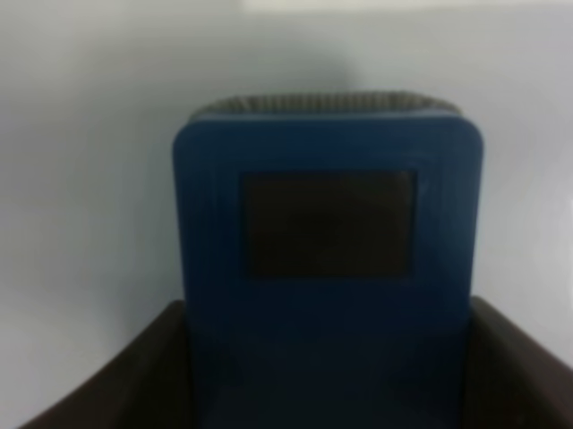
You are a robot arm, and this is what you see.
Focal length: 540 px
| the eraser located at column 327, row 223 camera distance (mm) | 96 |
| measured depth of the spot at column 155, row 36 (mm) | 132 |
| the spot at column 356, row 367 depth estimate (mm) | 103 |
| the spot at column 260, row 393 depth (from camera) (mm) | 105 |
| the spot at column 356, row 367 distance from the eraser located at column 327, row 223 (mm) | 29 |
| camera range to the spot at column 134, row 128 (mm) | 135 |
